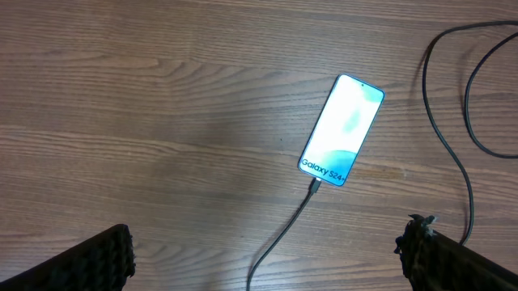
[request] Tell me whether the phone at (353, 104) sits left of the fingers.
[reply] No
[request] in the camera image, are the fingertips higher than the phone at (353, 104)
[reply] No.
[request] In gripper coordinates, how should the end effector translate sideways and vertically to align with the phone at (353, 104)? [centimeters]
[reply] Aligning the claw with the phone at (353, 104) in the gripper frame takes 13.9 cm right and 4.4 cm down.
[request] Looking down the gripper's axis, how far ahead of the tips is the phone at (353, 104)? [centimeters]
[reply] Along the gripper's pointing direction, the phone at (353, 104) lies ahead of the fingertips by 30.7 cm.
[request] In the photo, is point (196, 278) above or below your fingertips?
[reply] In the photo, point (196, 278) is below the fingertips.
